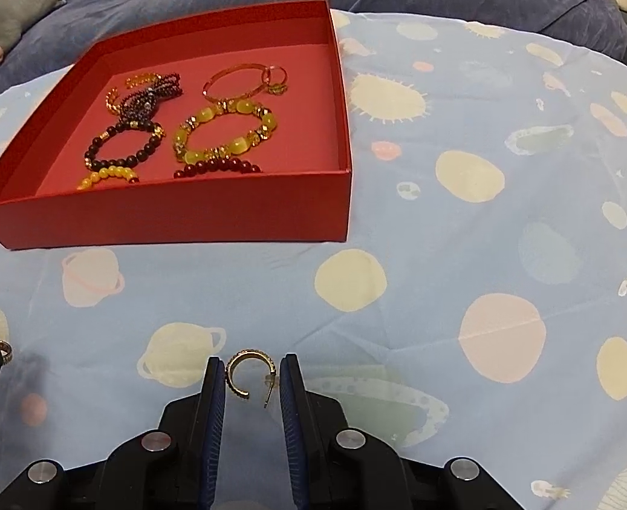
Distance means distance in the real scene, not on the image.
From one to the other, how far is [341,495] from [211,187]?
0.14 metres

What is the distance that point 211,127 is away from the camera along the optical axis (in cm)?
25.8

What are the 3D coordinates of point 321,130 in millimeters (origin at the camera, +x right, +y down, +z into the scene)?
(7, -84, 245)

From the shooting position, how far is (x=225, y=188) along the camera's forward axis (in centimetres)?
16.2

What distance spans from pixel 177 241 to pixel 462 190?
6.64 inches

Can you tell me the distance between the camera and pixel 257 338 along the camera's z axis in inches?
6.56

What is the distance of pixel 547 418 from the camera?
136 millimetres

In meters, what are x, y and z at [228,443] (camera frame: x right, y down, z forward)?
(-0.033, 0.079, 0.140)

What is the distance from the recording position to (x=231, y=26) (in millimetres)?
305

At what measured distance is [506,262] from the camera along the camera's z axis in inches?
7.18

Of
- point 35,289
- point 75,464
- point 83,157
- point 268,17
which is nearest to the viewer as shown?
point 75,464

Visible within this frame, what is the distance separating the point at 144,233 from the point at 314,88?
0.18 metres

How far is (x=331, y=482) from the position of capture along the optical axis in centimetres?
7.0

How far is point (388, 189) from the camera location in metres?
0.21

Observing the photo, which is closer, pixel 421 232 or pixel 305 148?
pixel 421 232

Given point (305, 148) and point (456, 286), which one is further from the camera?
point (305, 148)

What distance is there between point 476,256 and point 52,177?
0.31m

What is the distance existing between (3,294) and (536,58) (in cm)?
53.1

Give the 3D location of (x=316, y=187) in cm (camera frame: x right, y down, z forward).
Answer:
(0.2, -2.9, 16.1)

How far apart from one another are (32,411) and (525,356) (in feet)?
0.82

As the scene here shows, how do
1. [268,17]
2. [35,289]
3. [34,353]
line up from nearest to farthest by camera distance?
1. [34,353]
2. [35,289]
3. [268,17]

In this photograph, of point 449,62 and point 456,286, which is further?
point 449,62

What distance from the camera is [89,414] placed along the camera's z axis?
14.5cm
